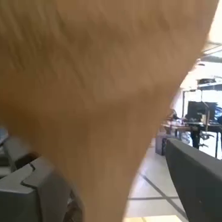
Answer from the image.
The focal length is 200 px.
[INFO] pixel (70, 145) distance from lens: 6.3 cm
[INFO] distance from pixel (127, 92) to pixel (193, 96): 559.8 cm
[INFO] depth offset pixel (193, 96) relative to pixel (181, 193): 513.8 cm
